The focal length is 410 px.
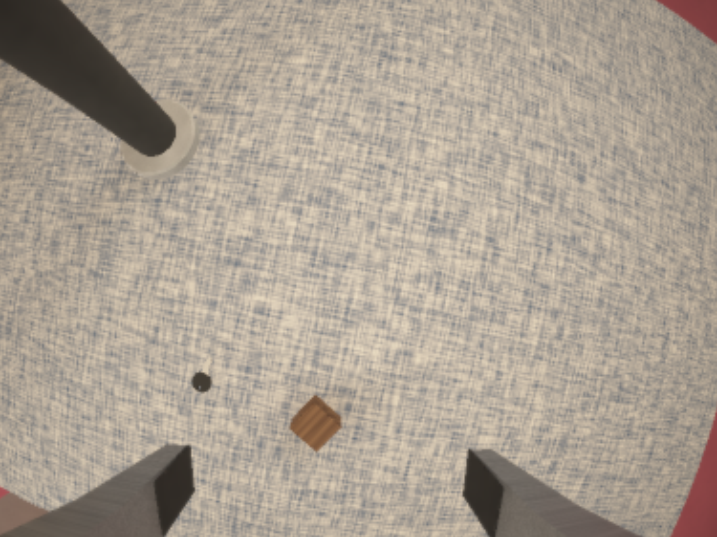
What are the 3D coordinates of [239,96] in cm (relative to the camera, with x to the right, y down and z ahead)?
(-12.8, -19.4, 41.8)

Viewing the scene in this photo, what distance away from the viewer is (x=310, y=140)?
421 millimetres

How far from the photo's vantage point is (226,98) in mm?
417

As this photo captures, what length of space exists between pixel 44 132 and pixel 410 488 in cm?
62.2

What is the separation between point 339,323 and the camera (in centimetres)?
41.1

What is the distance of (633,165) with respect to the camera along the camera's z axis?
45.0cm

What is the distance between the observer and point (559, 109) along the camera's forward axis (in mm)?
445

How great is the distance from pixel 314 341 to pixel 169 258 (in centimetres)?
17.7

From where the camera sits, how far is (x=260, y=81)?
1.382 feet

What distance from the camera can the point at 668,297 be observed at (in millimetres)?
443

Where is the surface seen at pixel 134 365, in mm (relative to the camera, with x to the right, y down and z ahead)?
(-244, 101, 392)

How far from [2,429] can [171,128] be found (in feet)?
1.47

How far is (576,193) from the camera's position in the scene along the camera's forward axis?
1.442 ft

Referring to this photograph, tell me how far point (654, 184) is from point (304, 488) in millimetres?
584
